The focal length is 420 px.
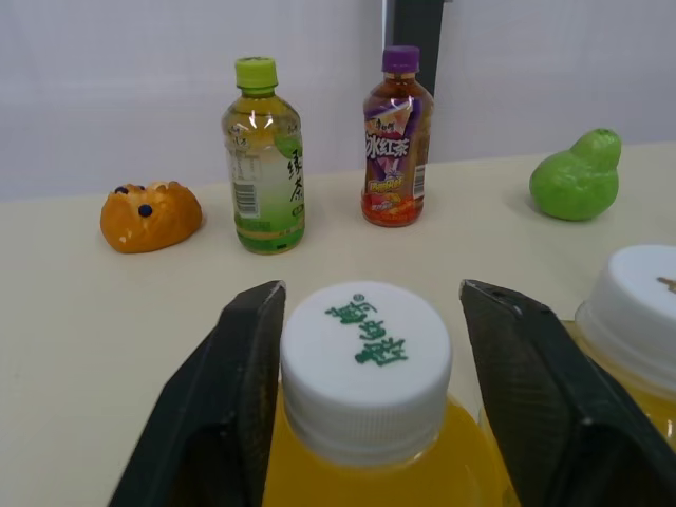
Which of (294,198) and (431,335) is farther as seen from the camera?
(294,198)

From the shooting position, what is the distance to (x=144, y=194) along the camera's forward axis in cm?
36.6

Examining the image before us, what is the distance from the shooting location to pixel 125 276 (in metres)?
0.34

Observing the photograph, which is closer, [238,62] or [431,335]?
[431,335]

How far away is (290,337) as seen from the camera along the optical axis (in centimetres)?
7.2

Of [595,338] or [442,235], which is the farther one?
[442,235]

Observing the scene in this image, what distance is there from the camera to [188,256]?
0.36 metres

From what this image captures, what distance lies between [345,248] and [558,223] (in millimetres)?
211

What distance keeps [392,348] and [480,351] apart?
3.2 centimetres

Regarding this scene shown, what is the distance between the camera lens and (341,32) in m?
0.57

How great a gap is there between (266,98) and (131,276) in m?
0.18

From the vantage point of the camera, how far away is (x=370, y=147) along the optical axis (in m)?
0.36

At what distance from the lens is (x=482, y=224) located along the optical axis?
0.40 metres

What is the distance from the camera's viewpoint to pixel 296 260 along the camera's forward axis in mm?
359

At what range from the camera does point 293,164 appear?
33.1 cm

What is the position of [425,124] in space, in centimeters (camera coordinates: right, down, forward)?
(7.2, -10.9, 35.0)

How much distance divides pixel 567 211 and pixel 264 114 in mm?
293

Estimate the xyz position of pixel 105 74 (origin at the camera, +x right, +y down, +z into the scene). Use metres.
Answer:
(-0.298, -0.227, 0.525)

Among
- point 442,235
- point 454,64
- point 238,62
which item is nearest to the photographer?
point 238,62

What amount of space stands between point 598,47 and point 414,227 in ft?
1.57

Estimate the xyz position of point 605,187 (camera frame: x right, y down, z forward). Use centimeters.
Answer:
(24.3, -6.0, 37.6)

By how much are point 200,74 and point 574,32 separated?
0.54 metres

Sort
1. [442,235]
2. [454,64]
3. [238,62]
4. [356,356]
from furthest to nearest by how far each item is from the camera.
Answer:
[454,64] → [442,235] → [238,62] → [356,356]
